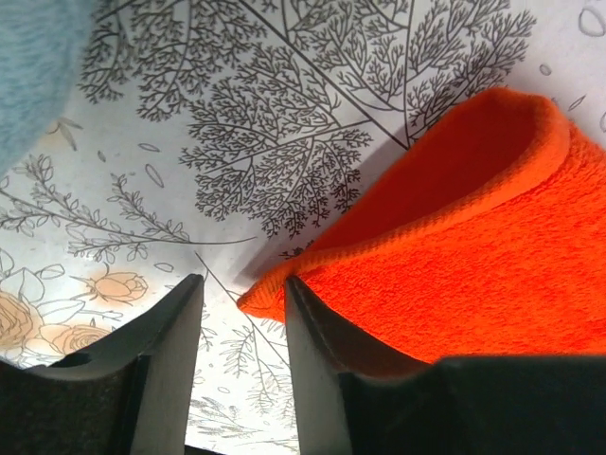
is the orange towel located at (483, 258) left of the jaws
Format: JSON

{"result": false}

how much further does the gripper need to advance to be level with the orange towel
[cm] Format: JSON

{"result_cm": 0.7}

